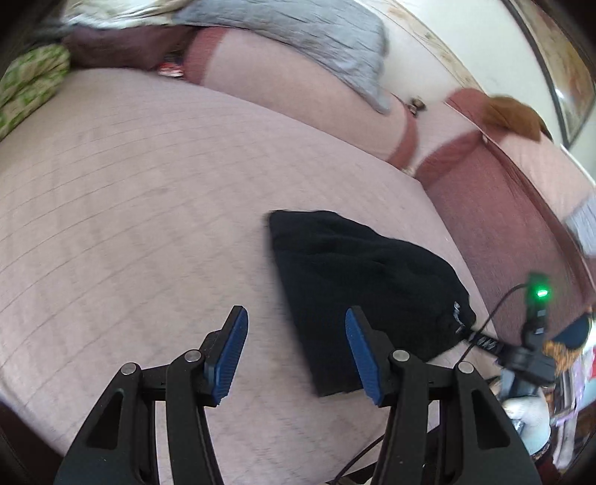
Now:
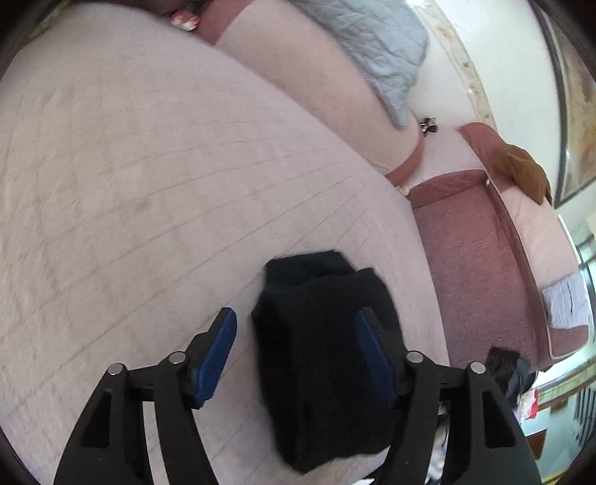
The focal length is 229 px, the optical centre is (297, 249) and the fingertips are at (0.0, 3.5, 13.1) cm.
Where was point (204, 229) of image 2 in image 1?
[213, 202]
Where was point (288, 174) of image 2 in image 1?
[280, 163]
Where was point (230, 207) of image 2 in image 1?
[232, 187]
